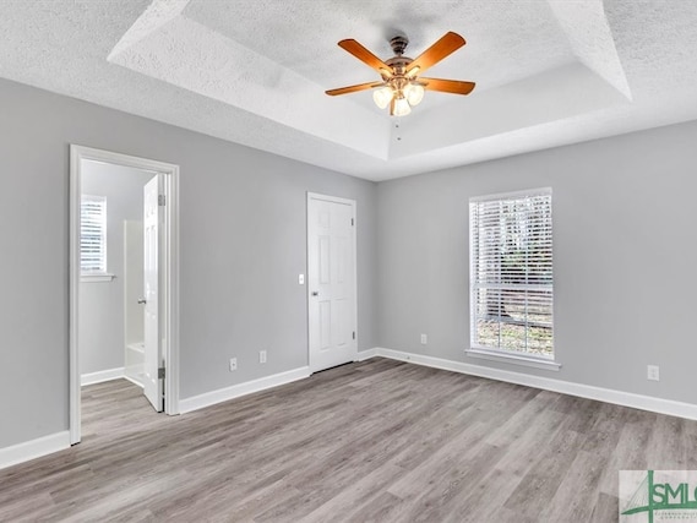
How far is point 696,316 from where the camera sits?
323cm

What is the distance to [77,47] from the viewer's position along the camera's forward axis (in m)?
2.25

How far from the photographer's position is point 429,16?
8.15 ft

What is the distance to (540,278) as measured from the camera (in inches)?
160

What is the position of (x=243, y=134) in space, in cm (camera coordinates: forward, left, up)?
(359, 97, 117)

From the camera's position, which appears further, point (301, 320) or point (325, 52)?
point (301, 320)

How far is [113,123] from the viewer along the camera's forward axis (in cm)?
305

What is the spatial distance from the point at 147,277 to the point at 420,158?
3106 millimetres

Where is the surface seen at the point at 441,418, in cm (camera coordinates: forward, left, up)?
(329, -79, -133)

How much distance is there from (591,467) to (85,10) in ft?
12.7

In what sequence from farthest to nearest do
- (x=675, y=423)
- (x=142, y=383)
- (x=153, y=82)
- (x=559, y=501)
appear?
(x=142, y=383) > (x=675, y=423) > (x=153, y=82) > (x=559, y=501)

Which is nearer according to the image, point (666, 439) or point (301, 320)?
point (666, 439)

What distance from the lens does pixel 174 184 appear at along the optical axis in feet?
11.2

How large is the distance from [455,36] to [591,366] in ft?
10.9

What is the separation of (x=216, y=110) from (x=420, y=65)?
5.34ft

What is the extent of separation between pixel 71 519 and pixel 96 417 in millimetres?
1539

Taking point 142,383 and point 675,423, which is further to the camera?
point 142,383

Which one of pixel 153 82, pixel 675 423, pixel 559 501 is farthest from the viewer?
pixel 675 423

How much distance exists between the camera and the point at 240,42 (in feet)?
9.12

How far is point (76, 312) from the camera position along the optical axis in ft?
9.31

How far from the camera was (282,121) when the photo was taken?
332cm

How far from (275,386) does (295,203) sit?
2.02 meters

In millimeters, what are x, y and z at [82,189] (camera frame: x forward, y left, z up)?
(4330, 2931, 798)
